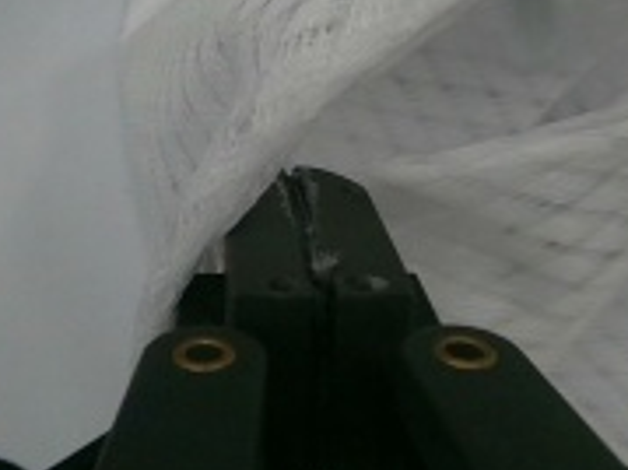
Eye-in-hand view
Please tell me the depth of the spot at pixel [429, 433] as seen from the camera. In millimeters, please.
68

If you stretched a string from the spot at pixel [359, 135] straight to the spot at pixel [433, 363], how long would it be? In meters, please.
0.103

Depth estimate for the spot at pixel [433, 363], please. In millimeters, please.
74

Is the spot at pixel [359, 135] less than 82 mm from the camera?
No

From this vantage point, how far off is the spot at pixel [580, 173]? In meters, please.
0.139

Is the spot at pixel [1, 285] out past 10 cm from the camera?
Yes

